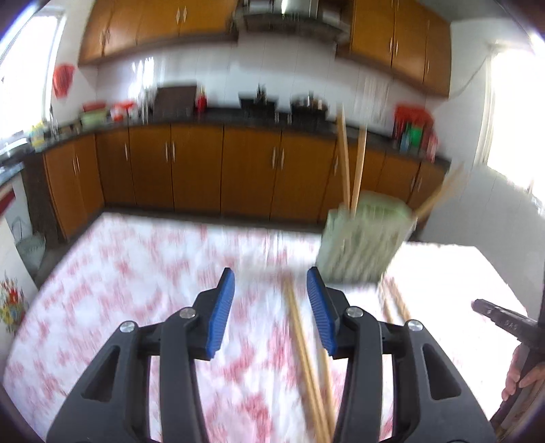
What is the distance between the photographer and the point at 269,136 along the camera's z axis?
1278 millimetres

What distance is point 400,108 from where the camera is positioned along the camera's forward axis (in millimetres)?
1549

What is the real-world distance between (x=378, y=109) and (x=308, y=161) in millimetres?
1098

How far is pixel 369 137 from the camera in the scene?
5.600 feet

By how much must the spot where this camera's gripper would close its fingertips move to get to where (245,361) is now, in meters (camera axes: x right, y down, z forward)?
(-0.030, 0.131, 0.078)

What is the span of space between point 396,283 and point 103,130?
1.952m

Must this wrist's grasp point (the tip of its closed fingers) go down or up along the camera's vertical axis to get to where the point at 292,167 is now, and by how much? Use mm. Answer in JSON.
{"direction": "up", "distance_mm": 410}

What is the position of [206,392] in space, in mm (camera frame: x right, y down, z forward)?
(-71, 185, 164)

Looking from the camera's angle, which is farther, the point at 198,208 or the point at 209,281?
the point at 198,208

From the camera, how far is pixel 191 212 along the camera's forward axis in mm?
1567

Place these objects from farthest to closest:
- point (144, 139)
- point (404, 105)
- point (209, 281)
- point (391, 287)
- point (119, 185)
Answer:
point (404, 105) > point (119, 185) > point (144, 139) > point (391, 287) > point (209, 281)

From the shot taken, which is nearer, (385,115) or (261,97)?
(261,97)

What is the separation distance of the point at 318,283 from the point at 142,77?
92.36 inches

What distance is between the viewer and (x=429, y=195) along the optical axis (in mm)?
1508

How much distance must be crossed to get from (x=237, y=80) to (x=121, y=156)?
1.168 meters

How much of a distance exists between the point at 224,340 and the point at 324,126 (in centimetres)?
164.0

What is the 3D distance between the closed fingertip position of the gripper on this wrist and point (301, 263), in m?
0.257

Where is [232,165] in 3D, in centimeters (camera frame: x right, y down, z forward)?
(-26.5, -38.7, 137.0)

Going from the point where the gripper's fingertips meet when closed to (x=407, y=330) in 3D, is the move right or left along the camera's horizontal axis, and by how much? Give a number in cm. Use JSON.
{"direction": "right", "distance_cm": 5.4}

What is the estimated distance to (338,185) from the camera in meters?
1.471

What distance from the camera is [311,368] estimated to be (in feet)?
0.677

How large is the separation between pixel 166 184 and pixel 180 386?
1.607m

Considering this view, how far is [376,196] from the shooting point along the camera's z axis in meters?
1.518

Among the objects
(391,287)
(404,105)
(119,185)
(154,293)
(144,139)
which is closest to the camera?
(154,293)

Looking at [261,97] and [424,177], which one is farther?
[424,177]

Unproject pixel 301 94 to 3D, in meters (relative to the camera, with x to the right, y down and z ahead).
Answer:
(0.273, -1.140, 1.602)

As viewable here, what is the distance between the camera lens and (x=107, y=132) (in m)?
1.147
